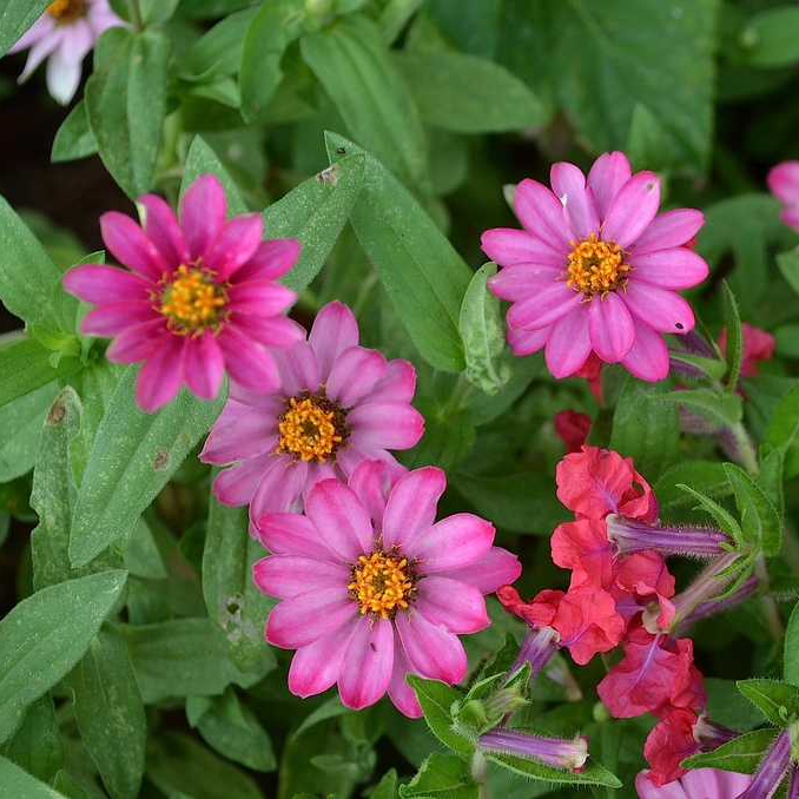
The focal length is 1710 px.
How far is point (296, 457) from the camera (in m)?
0.378
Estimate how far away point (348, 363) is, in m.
0.372
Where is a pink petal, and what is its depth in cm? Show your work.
Location: (413, 507)
Endpoints: (391, 546), (433, 466)
Apparent size = √((433 − 391)² + (546 − 466)²) = 90 px
Physical size ≈ 1.9 cm
Depth = focal length × physical size ÷ apparent size = 1710 × 1.9 ÷ 90 = 36.1 cm
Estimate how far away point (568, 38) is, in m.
0.547
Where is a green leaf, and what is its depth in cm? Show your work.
Location: (411, 261)
Endpoints: (336, 136), (462, 367)
Apparent size = √((462 − 336)² + (367 − 136)²) = 263 px
Physical size ≈ 5.8 cm
Depth = focal length × physical size ÷ apparent size = 1710 × 5.8 ÷ 263 = 37.7 cm
